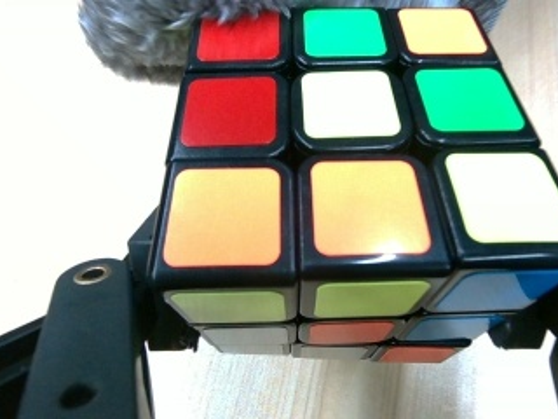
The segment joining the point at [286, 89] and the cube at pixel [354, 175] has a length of 0.021 m.
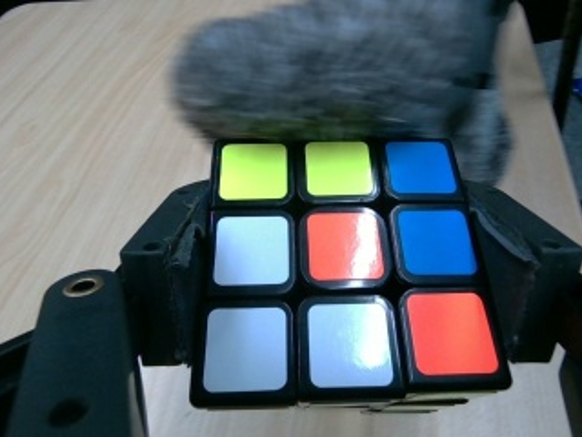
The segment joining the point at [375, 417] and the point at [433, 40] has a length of 0.157 m.
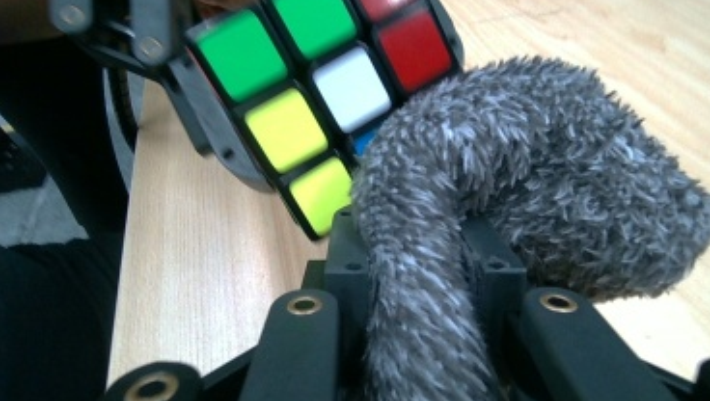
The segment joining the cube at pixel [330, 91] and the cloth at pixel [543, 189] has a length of 0.070 m.
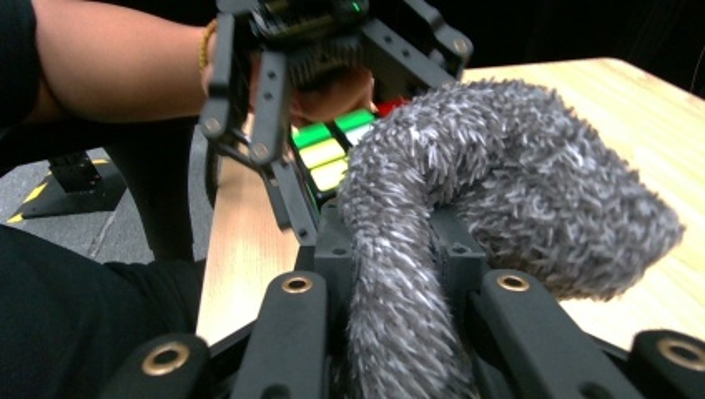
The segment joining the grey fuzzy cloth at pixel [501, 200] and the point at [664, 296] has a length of 0.252 m.
